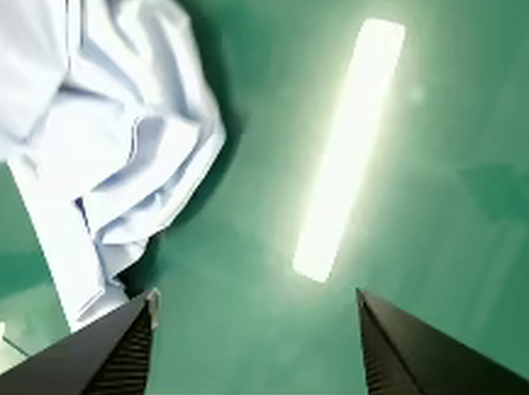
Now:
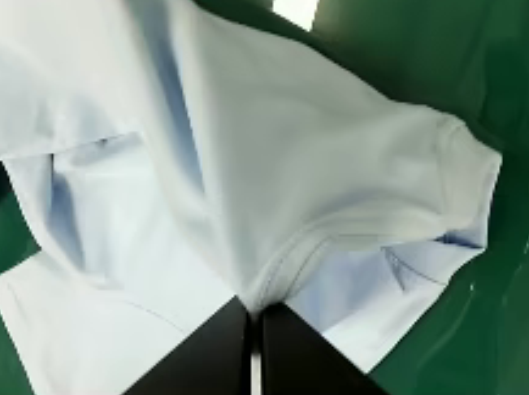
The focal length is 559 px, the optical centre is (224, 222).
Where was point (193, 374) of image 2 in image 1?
on the gripper
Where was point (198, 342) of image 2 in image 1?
on the gripper
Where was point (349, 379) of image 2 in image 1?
on the gripper
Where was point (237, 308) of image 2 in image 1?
on the gripper
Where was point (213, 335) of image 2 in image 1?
on the gripper
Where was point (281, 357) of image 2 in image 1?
on the gripper
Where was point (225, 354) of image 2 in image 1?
on the gripper
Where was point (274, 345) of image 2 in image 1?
on the gripper
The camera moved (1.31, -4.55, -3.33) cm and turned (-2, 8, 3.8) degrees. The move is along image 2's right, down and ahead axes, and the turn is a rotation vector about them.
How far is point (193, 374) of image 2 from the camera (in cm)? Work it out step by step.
Same point in image 1: it moves with the camera, so can't triangulate
Depth: about 11.2 cm
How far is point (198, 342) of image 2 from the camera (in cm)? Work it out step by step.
Same point in image 1: it moves with the camera, so can't triangulate
Depth: about 12.7 cm
